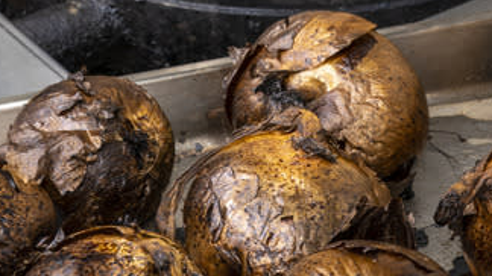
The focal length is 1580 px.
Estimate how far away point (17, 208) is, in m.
0.660
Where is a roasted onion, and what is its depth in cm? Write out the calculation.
Position in the image: (277, 203)
Edges: (158, 222), (386, 188)
Size in pixels = √((386 − 158)² + (222 − 188)²) = 231 px
True size ≈ 9.4 cm
Distance = focal length × true size / size in pixels = 1580 × 9.4 / 231 = 64.3 cm
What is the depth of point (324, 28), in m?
0.717
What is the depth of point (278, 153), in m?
0.650
